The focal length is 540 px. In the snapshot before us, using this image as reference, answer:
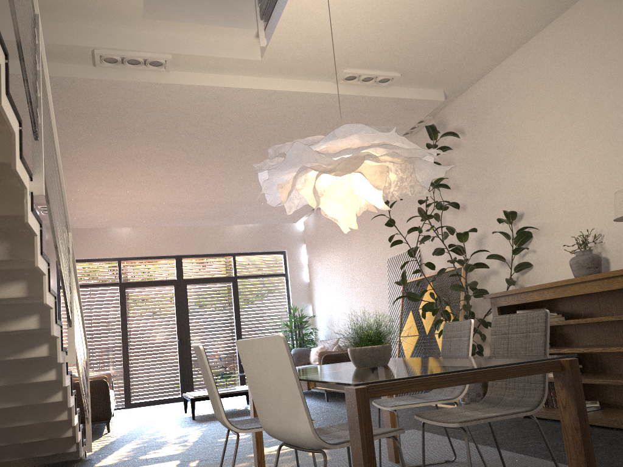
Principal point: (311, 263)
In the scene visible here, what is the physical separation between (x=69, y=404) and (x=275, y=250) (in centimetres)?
766

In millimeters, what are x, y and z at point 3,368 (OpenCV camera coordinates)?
(-2183, 746, 3823)

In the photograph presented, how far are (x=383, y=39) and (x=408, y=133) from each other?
243 centimetres

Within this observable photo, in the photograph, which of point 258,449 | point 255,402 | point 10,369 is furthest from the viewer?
point 10,369

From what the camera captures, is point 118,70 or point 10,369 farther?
point 118,70

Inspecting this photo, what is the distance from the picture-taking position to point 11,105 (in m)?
2.33

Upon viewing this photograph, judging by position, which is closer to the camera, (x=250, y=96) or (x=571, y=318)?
(x=571, y=318)

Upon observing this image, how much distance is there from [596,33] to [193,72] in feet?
11.7

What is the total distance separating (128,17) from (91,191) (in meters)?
3.97

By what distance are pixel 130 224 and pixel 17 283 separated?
7.23 metres

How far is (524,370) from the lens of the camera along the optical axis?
7.12ft

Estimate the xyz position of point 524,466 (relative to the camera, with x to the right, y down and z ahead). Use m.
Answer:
(1.29, 1.23, 3.25)

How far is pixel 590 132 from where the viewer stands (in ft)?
15.1

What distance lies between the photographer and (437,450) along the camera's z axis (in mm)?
3923

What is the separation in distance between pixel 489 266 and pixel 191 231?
6.80m

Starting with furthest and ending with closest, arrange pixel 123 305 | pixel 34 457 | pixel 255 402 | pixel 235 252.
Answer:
pixel 235 252, pixel 123 305, pixel 34 457, pixel 255 402

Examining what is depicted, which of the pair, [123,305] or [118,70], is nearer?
[118,70]

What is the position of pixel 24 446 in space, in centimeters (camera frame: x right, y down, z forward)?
(-255, 163, 480)

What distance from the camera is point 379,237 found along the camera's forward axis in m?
8.44

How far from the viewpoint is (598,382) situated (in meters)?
4.17

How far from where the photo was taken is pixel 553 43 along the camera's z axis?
16.2ft

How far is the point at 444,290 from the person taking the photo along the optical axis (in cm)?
659

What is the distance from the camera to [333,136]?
8.48 ft
